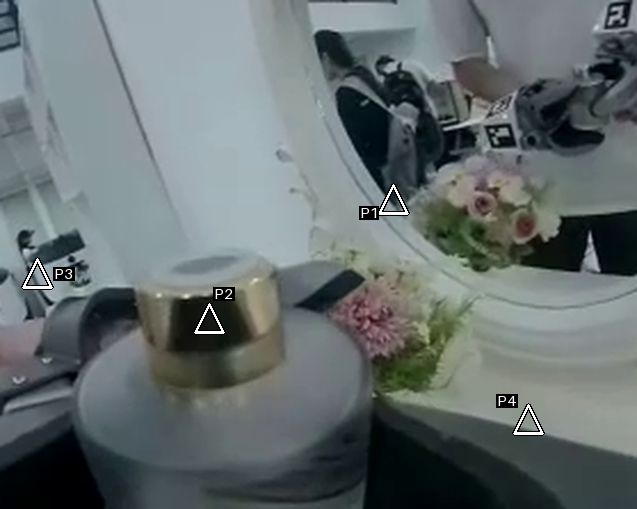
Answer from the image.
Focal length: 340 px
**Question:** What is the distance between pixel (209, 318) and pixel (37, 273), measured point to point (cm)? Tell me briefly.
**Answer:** The estimated distance from pixel (37, 273) to pixel (209, 318) is 248.2 centimeters.

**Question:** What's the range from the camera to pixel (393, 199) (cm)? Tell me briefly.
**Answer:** In camera coordinates, pixel (393, 199) has a depth of 46.4 centimeters.

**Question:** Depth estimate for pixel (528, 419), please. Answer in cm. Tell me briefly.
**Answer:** The camera sees pixel (528, 419) at a depth of 33.4 centimeters.

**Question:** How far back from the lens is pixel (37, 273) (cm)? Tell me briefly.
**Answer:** By my estimate, pixel (37, 273) is 176.7 centimeters from the camera.

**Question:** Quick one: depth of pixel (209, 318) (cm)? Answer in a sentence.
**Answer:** Relative to the camera, pixel (209, 318) sits at a depth of 4.6 centimeters.

